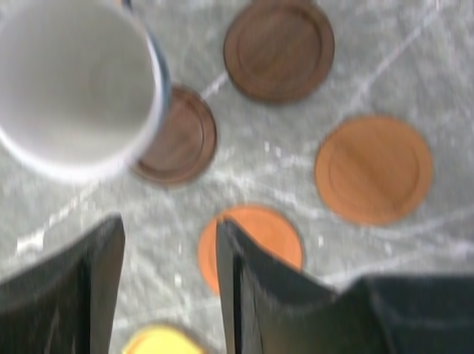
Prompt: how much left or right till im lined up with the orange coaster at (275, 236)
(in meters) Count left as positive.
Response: -0.080

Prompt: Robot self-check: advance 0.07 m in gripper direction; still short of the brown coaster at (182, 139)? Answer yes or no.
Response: Yes.

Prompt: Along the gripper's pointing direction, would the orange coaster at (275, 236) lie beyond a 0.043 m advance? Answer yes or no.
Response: Yes.

